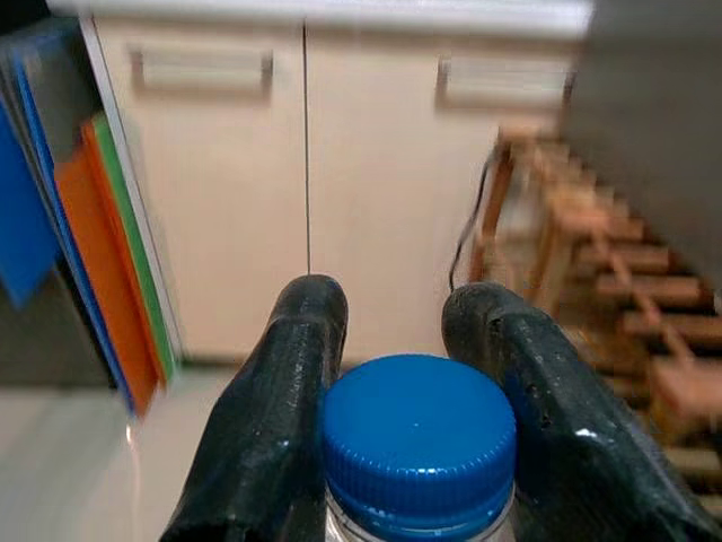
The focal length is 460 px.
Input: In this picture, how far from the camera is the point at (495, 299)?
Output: About 3.4 inches.
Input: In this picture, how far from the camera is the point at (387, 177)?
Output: About 28.2 inches.
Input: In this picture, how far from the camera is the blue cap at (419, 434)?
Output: About 2.4 inches.
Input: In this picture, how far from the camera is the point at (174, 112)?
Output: About 26.3 inches.
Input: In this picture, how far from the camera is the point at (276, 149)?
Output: About 27.5 inches.
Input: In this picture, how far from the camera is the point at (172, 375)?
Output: About 39.3 inches.
